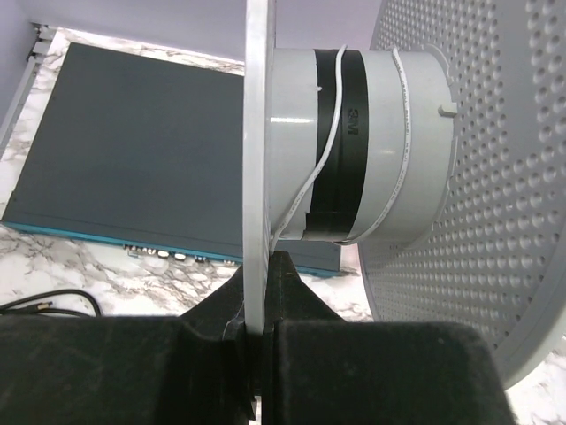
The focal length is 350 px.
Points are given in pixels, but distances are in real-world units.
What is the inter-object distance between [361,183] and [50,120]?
1.702 feet

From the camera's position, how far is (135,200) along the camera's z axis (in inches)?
18.36

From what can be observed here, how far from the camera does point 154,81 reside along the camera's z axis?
518 mm

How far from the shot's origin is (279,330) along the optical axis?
3.5 cm

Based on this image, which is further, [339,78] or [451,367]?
[339,78]

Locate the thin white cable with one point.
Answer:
(326, 150)

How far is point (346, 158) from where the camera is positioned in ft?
0.382

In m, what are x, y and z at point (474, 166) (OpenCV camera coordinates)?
(0.057, -0.015, 0.104)

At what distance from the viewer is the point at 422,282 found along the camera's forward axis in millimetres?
133

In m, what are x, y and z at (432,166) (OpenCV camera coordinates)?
(0.049, -0.017, 0.116)

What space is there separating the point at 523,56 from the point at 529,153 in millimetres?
24

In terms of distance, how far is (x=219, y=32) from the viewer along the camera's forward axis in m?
0.556

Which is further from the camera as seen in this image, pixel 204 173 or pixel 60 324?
pixel 204 173

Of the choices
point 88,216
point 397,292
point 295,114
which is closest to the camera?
point 295,114

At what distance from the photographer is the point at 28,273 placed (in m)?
0.462

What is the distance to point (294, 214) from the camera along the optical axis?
0.127 m

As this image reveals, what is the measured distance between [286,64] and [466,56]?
0.058 metres

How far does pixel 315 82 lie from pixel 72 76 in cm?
52.6
